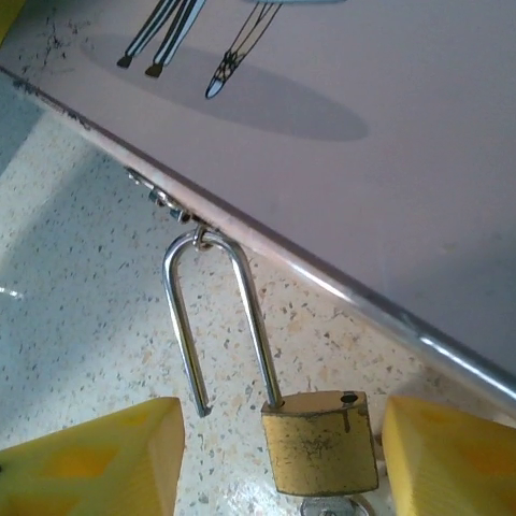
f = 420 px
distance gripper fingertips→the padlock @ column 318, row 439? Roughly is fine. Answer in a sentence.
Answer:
The distance separating the padlock @ column 318, row 439 from the fingertips is 1 centimetre.
